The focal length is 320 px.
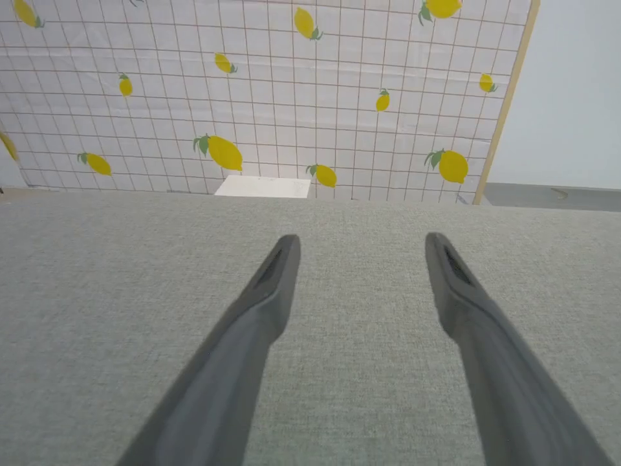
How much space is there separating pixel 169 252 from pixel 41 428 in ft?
0.45

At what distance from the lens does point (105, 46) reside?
0.73m

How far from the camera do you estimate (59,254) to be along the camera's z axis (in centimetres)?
27.7

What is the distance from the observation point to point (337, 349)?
0.18 metres

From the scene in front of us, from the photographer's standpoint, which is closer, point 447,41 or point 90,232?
point 90,232

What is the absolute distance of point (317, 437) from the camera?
14.7 centimetres

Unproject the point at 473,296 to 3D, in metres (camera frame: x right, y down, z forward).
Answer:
(0.053, 0.021, 0.100)

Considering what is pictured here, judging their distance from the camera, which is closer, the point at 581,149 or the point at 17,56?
the point at 17,56

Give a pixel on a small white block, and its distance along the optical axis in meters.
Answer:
(264, 186), 0.847 meters

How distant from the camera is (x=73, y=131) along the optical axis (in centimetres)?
86.6

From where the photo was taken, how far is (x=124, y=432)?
155 mm

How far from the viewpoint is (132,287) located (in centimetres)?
23.7

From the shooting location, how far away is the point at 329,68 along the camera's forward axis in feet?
2.32

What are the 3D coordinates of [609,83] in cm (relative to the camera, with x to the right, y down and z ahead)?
(86.8, -43.6, 79.0)

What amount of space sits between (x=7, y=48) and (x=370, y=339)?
1045mm

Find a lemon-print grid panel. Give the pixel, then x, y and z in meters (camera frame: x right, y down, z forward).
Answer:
[325,98], at (0.036, -0.323, 0.749)

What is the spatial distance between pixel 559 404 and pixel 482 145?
0.84 m

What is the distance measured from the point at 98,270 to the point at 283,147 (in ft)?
2.09

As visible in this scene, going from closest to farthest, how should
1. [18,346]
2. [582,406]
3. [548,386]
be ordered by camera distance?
[548,386] < [582,406] < [18,346]
